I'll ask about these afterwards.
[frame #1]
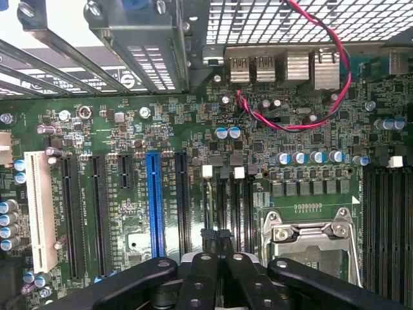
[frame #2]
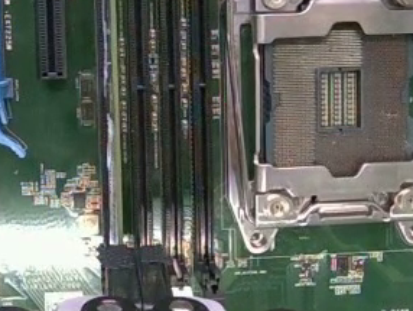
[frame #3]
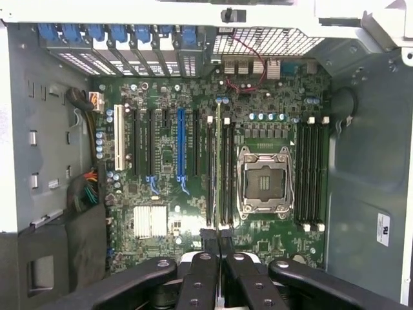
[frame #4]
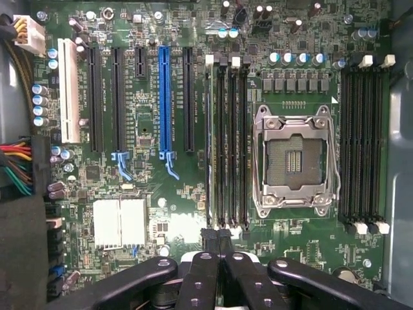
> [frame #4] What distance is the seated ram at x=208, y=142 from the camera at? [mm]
Its depth is about 231 mm.
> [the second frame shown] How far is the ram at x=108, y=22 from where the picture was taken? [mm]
Its depth is about 180 mm.
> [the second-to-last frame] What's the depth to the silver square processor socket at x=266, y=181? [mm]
353 mm.
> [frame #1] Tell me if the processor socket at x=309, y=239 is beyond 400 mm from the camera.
no
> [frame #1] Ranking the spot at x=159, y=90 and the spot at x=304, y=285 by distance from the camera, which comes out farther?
Farther: the spot at x=159, y=90
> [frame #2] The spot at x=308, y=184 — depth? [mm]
The camera is 201 mm from the spot at x=308, y=184.
